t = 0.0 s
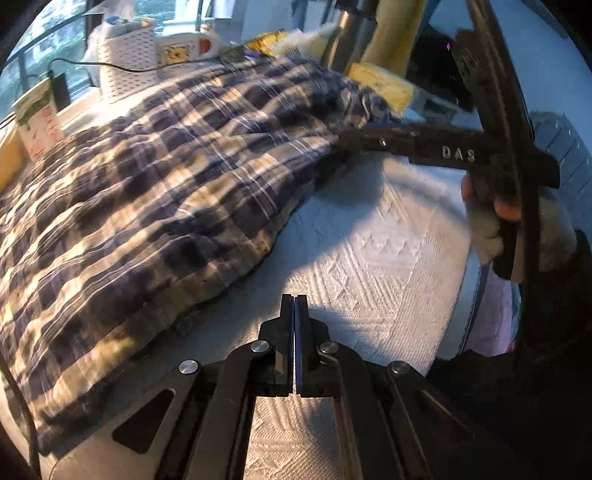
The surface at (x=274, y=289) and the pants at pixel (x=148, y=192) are 10.8 centimeters apart.
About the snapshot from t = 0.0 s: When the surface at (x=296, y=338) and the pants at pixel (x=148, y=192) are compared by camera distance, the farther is the pants at pixel (x=148, y=192).
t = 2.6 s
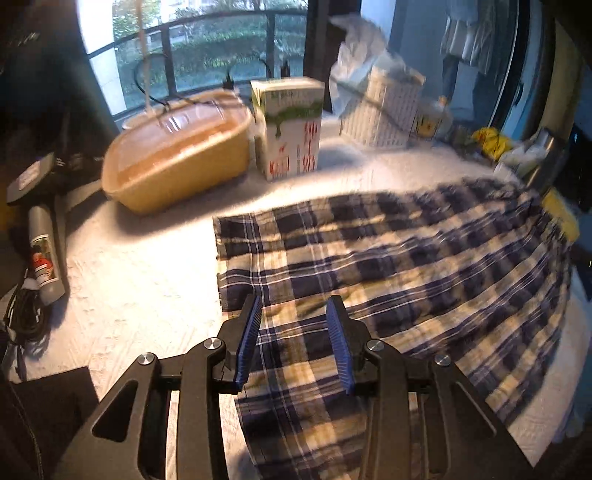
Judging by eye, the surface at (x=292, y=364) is 12.6 centimeters from the camera.
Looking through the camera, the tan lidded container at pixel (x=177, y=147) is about 19.3 centimeters away.
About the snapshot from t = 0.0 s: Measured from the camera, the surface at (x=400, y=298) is 13.8 centimeters away.
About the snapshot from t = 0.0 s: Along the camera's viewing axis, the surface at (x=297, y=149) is 15.9 centimeters out.
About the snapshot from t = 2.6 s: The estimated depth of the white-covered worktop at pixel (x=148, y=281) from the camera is 16.7 centimeters.
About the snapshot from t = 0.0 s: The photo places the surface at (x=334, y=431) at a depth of 9.4 centimeters.
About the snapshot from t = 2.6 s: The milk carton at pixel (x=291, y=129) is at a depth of 21.2 centimeters.
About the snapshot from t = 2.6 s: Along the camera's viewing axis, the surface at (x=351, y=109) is 28.0 centimeters out.
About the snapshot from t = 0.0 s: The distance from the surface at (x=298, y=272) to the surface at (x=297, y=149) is 9.0 centimeters.
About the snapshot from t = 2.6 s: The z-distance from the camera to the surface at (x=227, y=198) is 23.6 centimeters.
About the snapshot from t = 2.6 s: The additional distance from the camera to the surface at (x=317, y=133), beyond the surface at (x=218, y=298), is 6.8 centimeters.
